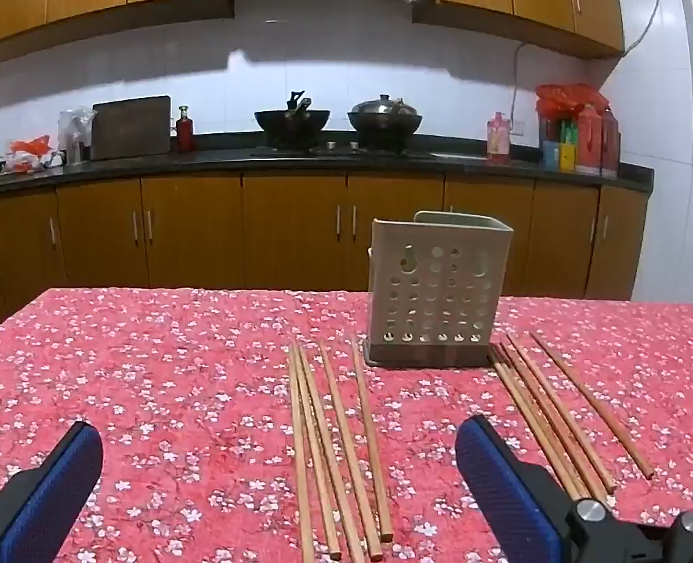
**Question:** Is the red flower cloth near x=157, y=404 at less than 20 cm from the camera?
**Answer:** no

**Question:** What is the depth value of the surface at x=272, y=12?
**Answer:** 176 cm

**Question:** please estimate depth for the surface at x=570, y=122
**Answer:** 193 cm

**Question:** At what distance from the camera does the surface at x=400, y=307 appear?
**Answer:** 40 cm

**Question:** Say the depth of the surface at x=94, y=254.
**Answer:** 145 cm

